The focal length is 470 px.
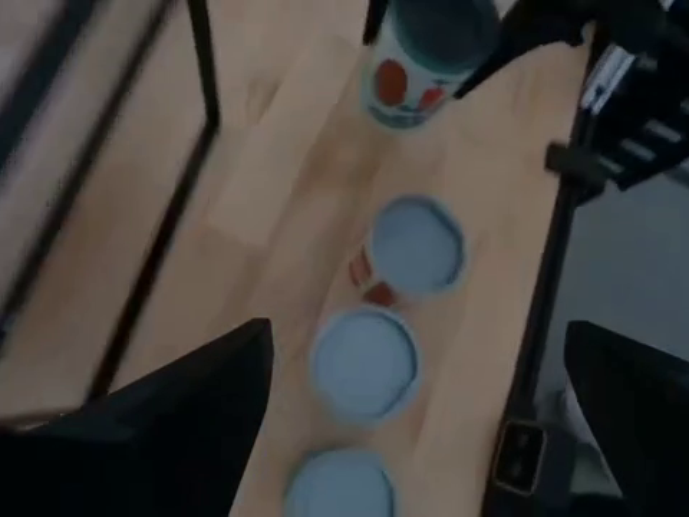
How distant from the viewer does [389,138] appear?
0.366 meters

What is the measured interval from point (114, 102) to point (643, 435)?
352 mm

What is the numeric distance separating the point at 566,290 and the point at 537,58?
107.8 cm

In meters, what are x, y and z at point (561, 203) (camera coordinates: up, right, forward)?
(0.048, 0.188, 0.386)

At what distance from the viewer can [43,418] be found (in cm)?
27.2

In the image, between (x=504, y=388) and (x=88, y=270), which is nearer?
(x=88, y=270)

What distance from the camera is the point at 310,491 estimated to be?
26.4 cm

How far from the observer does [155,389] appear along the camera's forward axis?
2.78 inches

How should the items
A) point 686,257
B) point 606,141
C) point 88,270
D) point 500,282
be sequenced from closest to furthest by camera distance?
point 88,270 < point 500,282 < point 606,141 < point 686,257

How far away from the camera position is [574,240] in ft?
4.592

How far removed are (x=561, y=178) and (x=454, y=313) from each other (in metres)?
0.164

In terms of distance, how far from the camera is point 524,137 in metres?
0.395

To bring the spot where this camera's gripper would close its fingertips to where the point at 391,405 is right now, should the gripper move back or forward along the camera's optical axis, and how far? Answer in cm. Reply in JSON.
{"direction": "forward", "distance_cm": 15.2}

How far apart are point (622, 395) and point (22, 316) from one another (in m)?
0.311

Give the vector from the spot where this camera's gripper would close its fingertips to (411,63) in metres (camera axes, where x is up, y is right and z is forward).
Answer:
(0.126, 0.017, 0.142)

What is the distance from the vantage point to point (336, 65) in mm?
372

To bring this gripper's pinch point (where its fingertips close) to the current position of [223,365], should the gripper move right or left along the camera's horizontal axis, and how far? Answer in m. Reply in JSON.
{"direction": "left", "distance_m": 0.040}

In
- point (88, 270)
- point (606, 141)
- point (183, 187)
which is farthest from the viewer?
point (606, 141)

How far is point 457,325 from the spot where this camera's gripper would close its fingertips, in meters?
0.240

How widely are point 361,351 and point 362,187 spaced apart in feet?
0.445

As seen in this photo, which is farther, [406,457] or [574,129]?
[574,129]

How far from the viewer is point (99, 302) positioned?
29.3 centimetres

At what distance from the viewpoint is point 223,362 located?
0.266 feet

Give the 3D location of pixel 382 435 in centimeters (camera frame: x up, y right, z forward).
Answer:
(-11.8, 2.6, 30.7)

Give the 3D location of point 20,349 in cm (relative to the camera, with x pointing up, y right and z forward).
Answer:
(-5.2, -18.3, 27.9)

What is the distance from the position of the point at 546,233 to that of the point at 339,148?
0.184 metres

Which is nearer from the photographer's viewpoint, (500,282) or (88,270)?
(88,270)
